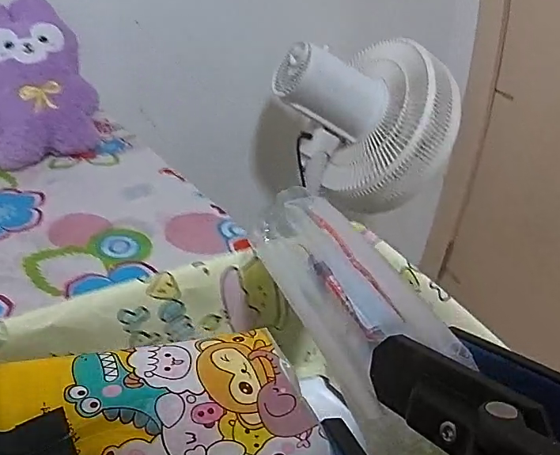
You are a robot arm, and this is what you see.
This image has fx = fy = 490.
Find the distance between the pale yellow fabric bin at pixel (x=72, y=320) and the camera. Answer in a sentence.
From where the picture was taken, the pale yellow fabric bin at pixel (x=72, y=320) is about 158 mm away.
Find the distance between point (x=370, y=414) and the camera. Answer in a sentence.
From where the picture was taken, point (x=370, y=414) is about 133 mm away.
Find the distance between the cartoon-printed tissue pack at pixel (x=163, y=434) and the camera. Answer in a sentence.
From where the picture was taken, the cartoon-printed tissue pack at pixel (x=163, y=434) is about 98 mm away.
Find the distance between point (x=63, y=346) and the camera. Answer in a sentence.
From where the picture was taken, point (x=63, y=346) is about 160 mm away.
